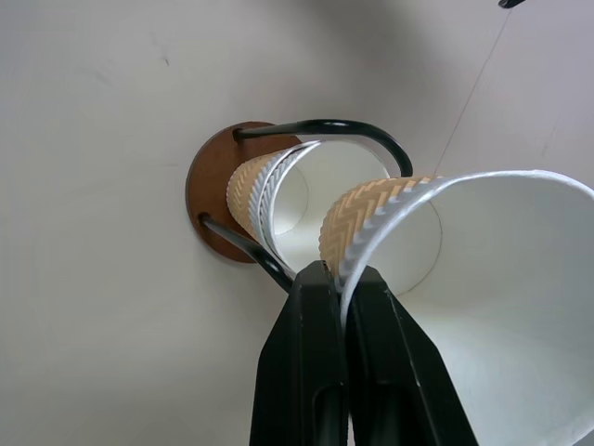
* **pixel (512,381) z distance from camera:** 104 mm
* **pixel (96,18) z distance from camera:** 222 mm
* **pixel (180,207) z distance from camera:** 269 mm
